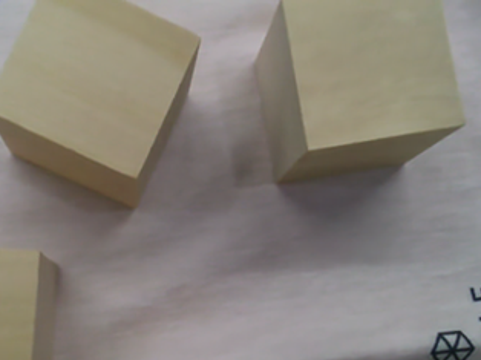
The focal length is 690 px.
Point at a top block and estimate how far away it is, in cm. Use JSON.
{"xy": [359, 89], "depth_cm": 25.7}
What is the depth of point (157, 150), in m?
0.278
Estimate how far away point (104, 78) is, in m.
0.250
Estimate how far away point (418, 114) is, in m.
0.257
